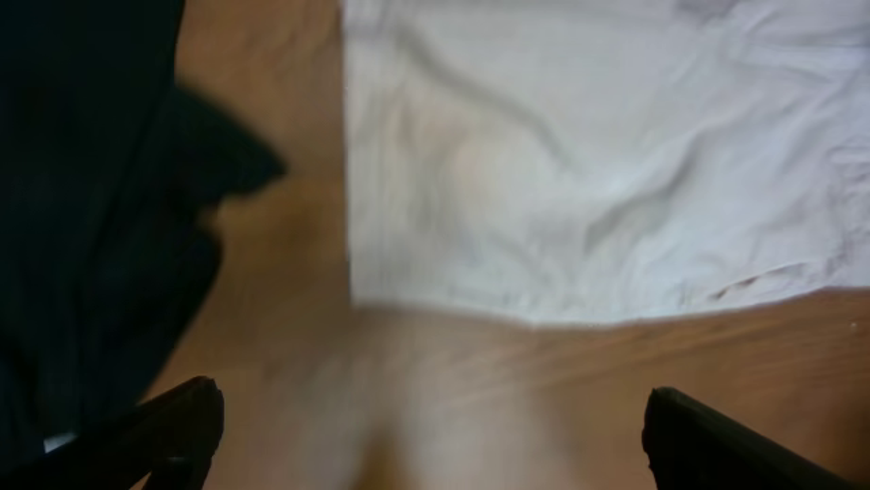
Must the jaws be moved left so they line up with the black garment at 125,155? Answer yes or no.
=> Yes.
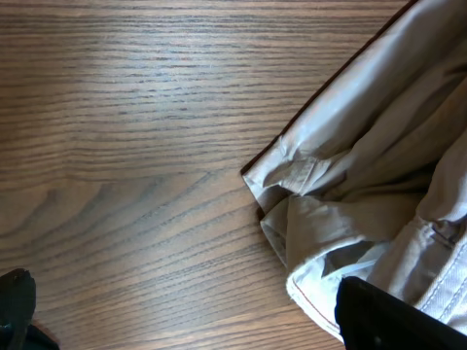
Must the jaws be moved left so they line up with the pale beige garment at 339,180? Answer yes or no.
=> No.
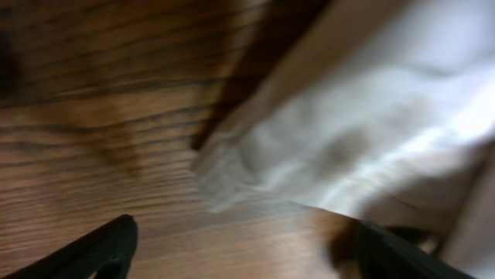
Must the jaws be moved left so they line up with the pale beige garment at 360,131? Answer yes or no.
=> No.
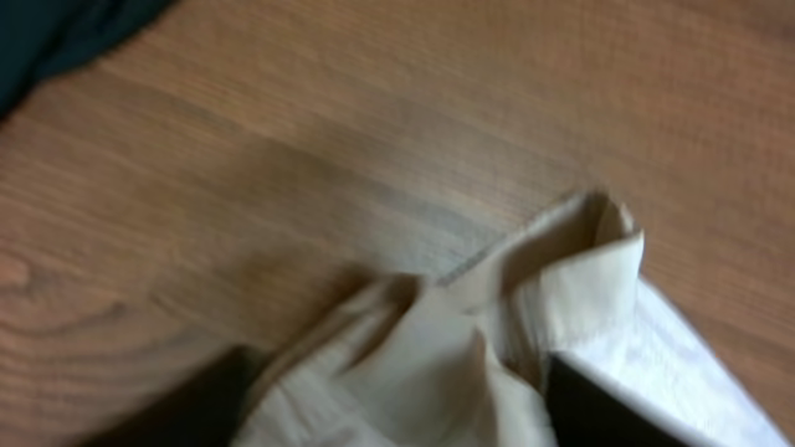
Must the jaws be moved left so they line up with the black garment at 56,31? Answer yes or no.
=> Yes.
